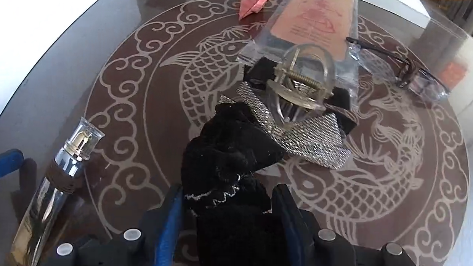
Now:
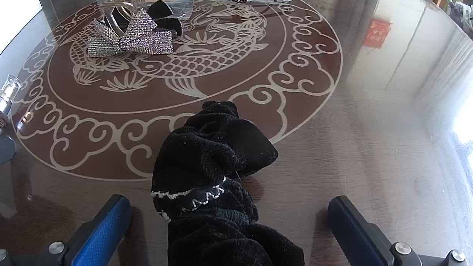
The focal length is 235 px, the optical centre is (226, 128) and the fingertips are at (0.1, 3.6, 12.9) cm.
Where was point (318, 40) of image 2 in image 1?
[457, 178]
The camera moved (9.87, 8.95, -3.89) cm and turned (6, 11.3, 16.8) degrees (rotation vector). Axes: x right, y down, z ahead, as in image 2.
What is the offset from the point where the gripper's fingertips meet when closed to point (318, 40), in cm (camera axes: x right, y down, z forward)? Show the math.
Same point in image 1: (457, 178)
Lens distortion: significant, but it mostly cancels in the depth
With the camera's turn undone = (457, 178) rotated by (-6, -11.3, -16.8) degrees = (389, 140)
Shift in y = 140 - 40 = 100 px
Pixels from centre = 140 - 128 = 12 px
Depth = (focal length * move down - pixels from centre * move ahead) / shift = (235 * 8.95 - 12 * (-3.89)) / 100 = (2103.25 - (-46.68)) / 100 = 2149.93 / 100 = 21.5 cm
Right of the camera ~ 9.4 cm
Down from the camera ~ -9.0 cm
From the fingertips = (right, down, depth) - fingertips = (9.4, -9.0, 21.5) - (0.1, 3.6, 12.9) = (9.3, -12.6, 8.6) cm
Between the fingers? no
